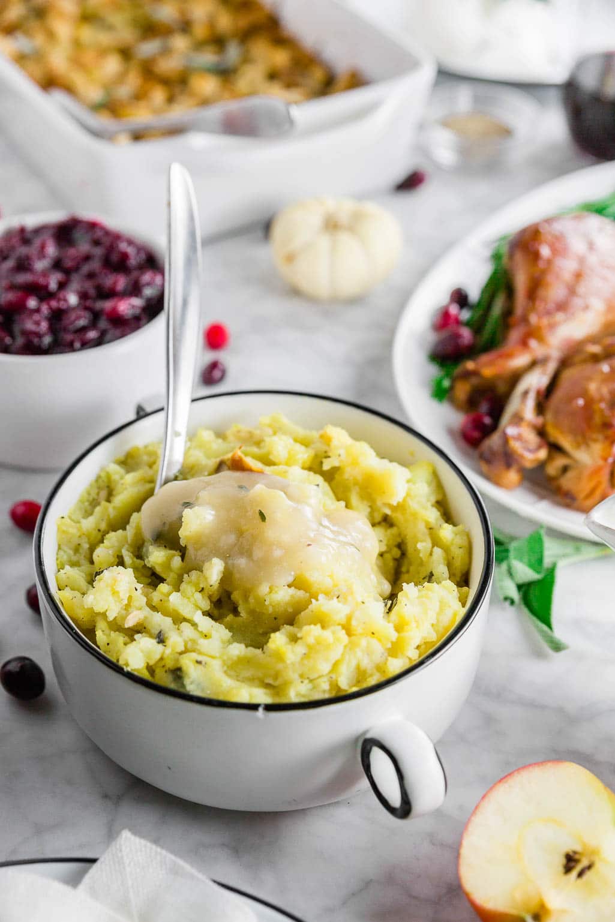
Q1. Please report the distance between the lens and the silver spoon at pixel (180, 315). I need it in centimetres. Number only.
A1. 53.6

